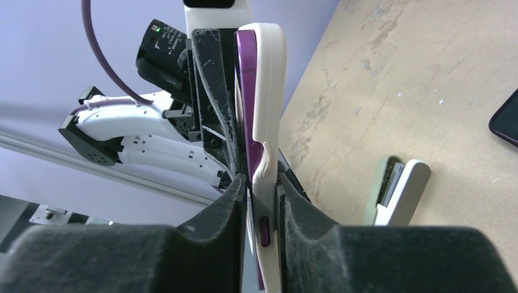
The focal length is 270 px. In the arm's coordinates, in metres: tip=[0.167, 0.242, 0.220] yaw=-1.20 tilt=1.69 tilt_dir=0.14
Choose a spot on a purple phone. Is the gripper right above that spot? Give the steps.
Purple phone: pixel (245, 91)
Where the gripper would land: (498, 266)
Offset right in the image ≈ 0.049 m, ignoring height (the point only appears left of the landing spot because of the viewpoint)
Offset up in the image ≈ -0.012 m, ignoring height (the point only appears above the landing spot because of the viewpoint)
Image right, in the arm's axes = (cos(yaw), sin(yaw)) = (cos(-1.20), sin(-1.20)) = (0.362, -0.932)
Image up, in the arm's axes = (-sin(yaw), cos(yaw)) = (0.932, 0.362)
Move = offset right × image right + offset up × image up = 0.049 × (0.362, -0.932) + (-0.012) × (0.932, 0.362) = (0.007, -0.050) m
Target = tip + move = (0.167, 0.242) + (0.007, -0.050) = (0.174, 0.192) m
Length of the move = √(0.007² + (-0.050)²) = 0.050 m
Lined up (within 0.02 m)? 0.050 ≥ 0.02, so no
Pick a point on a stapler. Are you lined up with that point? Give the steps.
Stapler: pixel (397, 189)
Where the gripper would land: (498, 266)
Offset right in the image ≈ -0.024 m
Offset up in the image ≈ 0.092 m
Image right, in the arm's axes = (cos(yaw), sin(yaw)) = (cos(-1.20), sin(-1.20)) = (0.362, -0.932)
Image up, in the arm's axes = (-sin(yaw), cos(yaw)) = (0.932, 0.362)
Move = offset right × image right + offset up × image up = -0.024 × (0.362, -0.932) + 0.092 × (0.932, 0.362) = (0.077, 0.056) m
Target = tip + move = (0.167, 0.242) + (0.077, 0.056) = (0.244, 0.298) m
Length of the move = √(0.077² + 0.056²) = 0.095 m
Lined up (within 0.02 m)? 0.095 ≥ 0.02, so no
